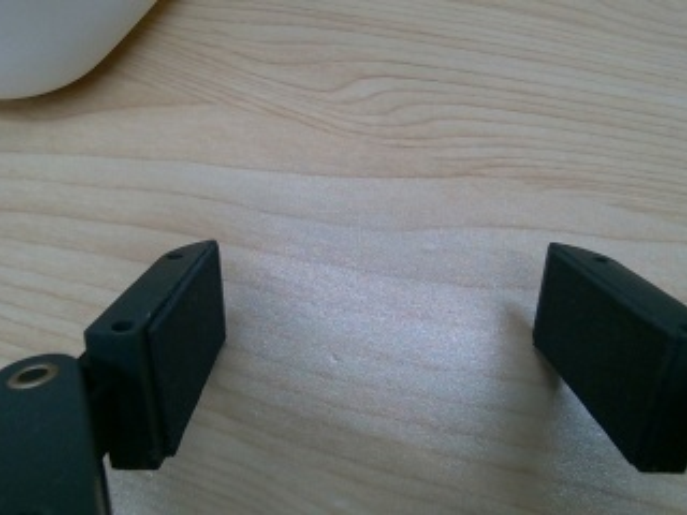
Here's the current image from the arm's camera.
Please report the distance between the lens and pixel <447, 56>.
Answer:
about 14.8 cm
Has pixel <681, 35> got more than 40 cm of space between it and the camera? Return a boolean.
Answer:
false
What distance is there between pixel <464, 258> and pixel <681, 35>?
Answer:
about 11.8 cm
